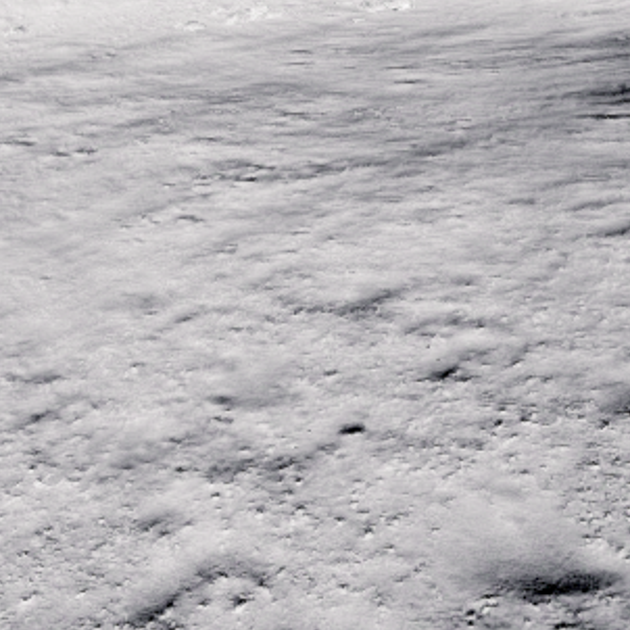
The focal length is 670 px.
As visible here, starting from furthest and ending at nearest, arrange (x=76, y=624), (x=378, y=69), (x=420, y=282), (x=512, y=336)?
(x=378, y=69), (x=420, y=282), (x=512, y=336), (x=76, y=624)

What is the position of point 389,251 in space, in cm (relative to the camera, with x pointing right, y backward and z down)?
(127, -1150, -114)

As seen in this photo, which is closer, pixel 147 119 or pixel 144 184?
pixel 144 184

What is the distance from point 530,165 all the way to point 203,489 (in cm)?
939

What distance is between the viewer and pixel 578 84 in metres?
19.0

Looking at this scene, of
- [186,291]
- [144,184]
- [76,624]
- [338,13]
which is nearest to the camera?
[76,624]

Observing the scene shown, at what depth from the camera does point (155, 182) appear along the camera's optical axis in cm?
1689

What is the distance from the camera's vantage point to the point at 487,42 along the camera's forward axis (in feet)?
93.2

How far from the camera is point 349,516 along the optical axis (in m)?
7.00

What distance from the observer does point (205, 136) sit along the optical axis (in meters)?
19.4

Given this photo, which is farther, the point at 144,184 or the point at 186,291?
the point at 144,184

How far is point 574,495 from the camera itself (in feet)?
21.3

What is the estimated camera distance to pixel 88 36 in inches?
1469

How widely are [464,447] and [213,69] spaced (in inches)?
1017

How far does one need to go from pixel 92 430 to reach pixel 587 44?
964 inches

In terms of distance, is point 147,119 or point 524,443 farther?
point 147,119

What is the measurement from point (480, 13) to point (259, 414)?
3340 centimetres

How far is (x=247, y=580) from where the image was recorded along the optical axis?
6.68 metres

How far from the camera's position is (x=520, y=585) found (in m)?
5.91

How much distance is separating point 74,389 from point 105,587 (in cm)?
372

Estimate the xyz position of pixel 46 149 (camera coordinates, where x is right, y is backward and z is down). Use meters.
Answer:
(-8.38, -20.24, -5.23)

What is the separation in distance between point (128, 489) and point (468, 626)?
4.23 meters

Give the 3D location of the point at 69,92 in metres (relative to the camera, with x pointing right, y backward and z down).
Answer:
(-10.28, -26.90, -9.37)
